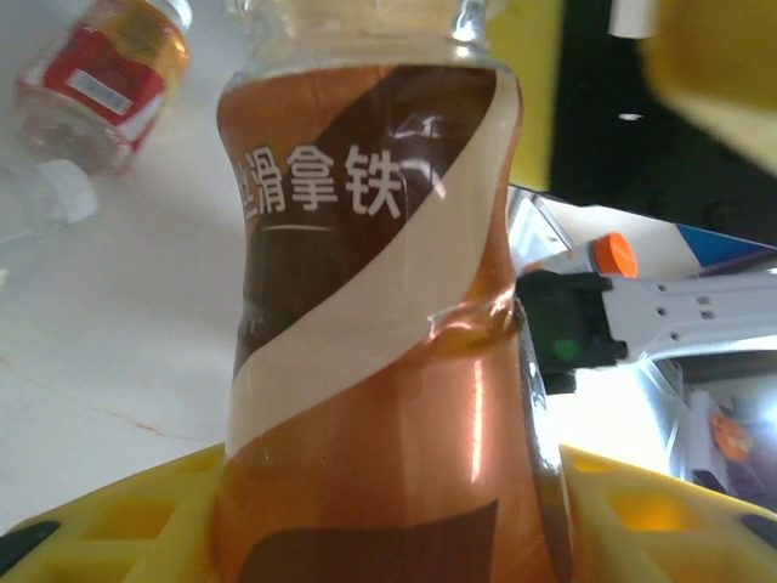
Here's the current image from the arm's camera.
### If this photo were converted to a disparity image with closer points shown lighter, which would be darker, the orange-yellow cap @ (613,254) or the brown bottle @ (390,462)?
the orange-yellow cap

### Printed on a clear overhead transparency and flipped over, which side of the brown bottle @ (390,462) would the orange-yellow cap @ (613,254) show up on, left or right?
left

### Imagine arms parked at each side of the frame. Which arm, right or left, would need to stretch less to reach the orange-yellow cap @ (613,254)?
right

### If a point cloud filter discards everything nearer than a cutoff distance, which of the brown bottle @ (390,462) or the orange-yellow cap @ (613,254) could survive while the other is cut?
the orange-yellow cap

